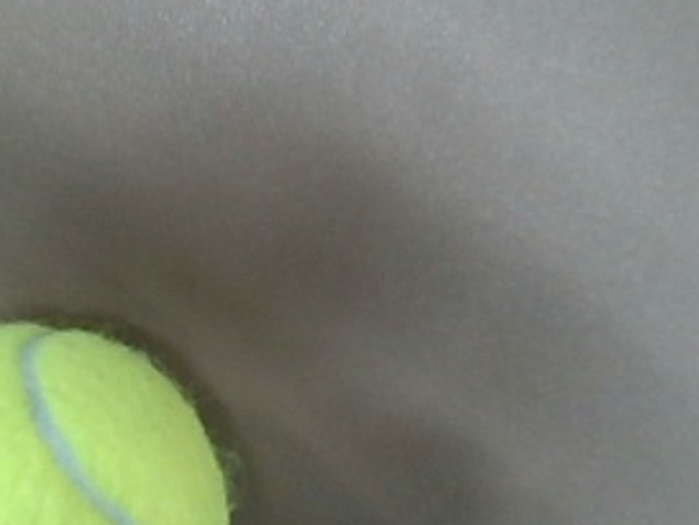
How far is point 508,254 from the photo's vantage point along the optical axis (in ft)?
0.616

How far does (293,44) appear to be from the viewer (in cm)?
17.9

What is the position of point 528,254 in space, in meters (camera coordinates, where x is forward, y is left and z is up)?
(0.188, -0.033, 0.001)

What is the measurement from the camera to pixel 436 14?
180mm

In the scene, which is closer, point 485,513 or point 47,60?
point 47,60

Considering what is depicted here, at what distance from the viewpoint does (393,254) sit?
18.6 cm

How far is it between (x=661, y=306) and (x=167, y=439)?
9.6 cm

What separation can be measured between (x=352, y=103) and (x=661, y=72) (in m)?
0.055

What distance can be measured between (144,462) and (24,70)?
7.6 centimetres

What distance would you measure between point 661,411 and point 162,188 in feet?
0.339

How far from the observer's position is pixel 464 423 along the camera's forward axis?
19.3 centimetres

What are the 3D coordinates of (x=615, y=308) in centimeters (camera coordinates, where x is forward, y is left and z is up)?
(19.1, -4.9, -0.9)

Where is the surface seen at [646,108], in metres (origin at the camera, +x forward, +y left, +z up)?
(0.185, -0.053, 0.027)

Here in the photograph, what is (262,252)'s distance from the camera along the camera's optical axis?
0.184 meters

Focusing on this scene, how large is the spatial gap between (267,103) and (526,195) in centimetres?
5.0

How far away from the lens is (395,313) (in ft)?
0.617

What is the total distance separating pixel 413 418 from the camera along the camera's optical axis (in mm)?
192

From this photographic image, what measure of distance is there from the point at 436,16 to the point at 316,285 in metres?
0.053

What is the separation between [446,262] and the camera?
187mm
